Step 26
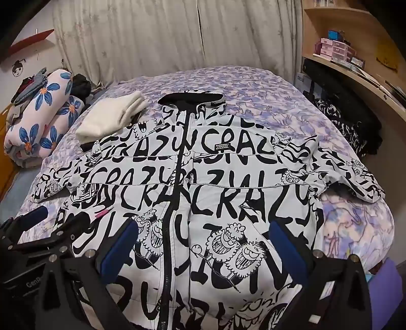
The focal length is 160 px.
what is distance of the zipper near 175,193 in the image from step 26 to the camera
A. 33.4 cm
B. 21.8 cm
A
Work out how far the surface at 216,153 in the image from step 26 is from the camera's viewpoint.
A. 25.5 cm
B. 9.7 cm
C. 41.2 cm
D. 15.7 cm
C
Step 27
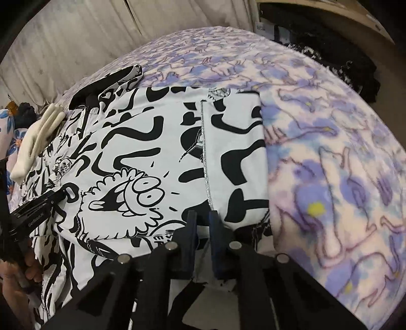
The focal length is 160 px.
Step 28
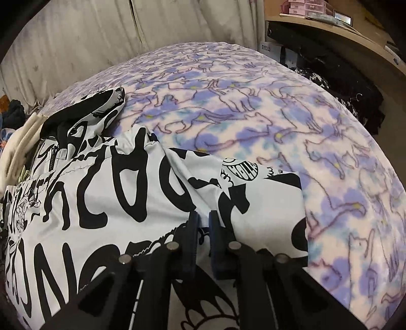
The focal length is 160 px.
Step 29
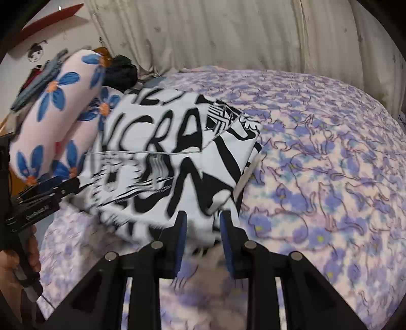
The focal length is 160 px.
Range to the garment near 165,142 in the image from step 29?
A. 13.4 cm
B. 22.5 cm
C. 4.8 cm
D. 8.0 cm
B
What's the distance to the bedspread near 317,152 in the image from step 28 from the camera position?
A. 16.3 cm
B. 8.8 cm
A
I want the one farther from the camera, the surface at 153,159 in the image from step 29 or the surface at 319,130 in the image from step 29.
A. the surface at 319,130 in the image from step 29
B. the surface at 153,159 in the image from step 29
A
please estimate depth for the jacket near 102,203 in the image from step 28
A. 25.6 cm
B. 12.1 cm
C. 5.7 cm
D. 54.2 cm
B
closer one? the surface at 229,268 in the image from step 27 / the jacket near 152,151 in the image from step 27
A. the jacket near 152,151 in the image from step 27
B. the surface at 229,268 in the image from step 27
B
